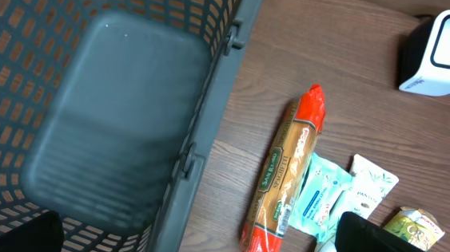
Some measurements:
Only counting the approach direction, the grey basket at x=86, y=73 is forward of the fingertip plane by 15 inches.
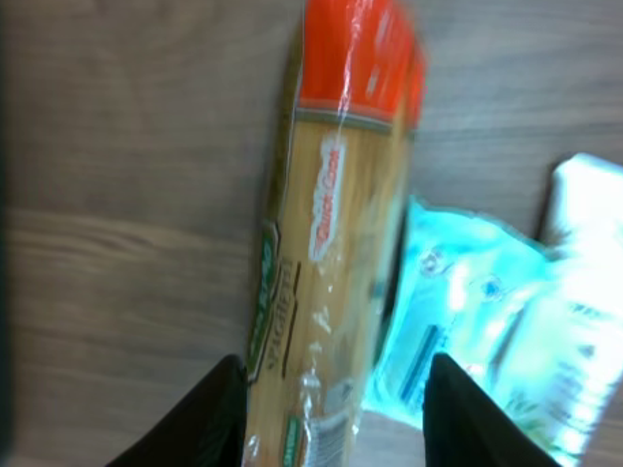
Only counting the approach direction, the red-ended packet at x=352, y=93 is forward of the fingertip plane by 4 inches.
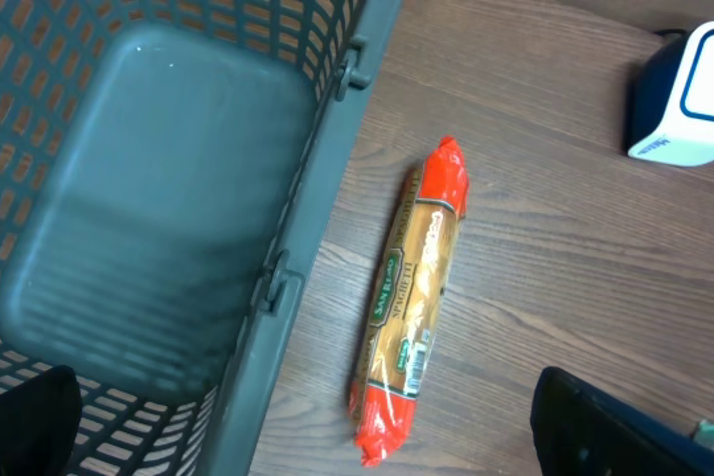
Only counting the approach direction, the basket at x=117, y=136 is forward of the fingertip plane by 15 inches.
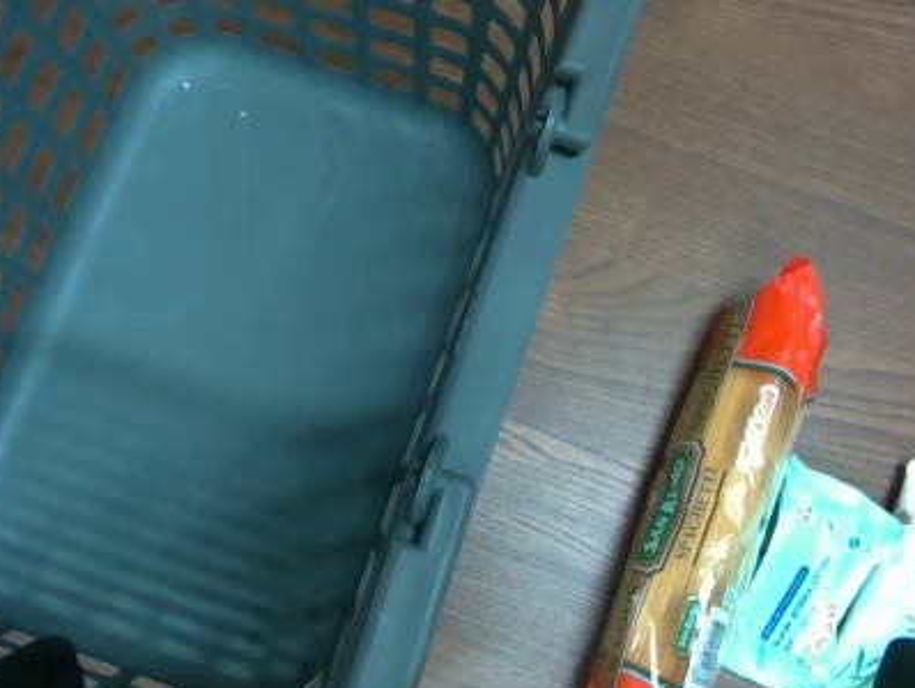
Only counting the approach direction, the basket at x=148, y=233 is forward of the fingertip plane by 15 inches.
